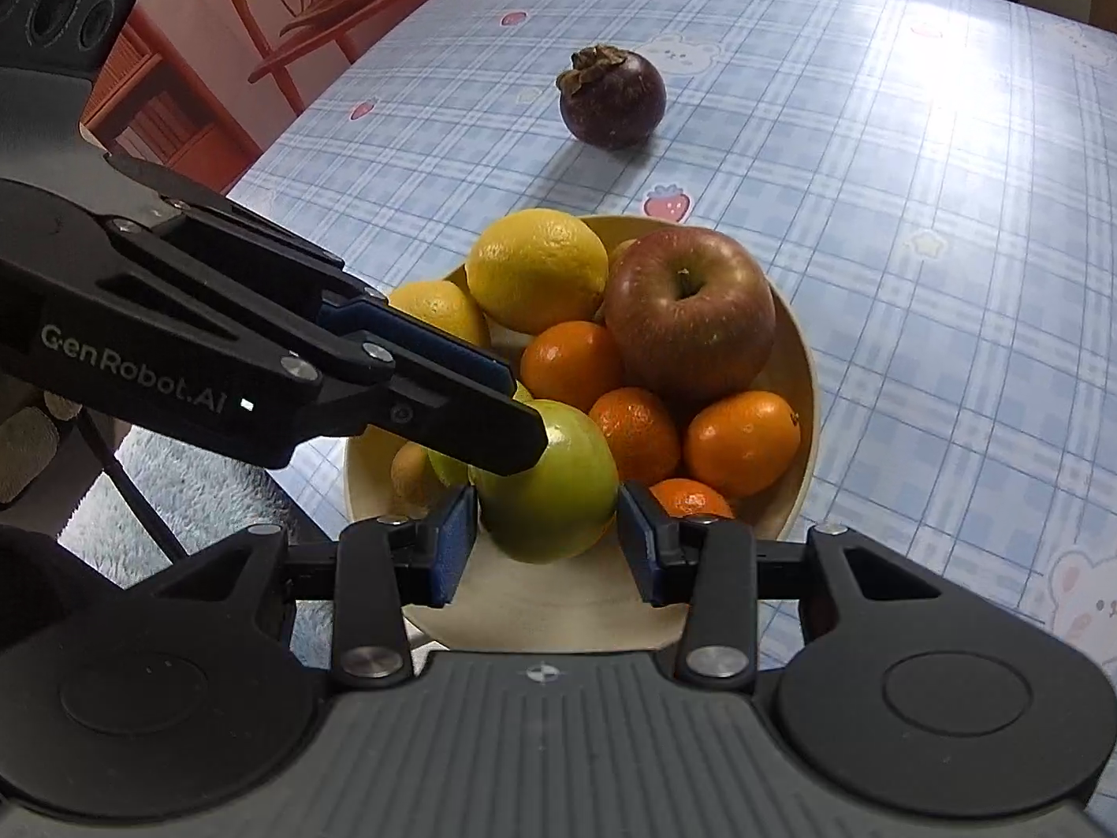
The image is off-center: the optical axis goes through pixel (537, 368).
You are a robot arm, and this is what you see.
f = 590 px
- pos of the red apple relative to cam, x right, y down, z forward, in m
= (0.048, -0.012, 0.187)
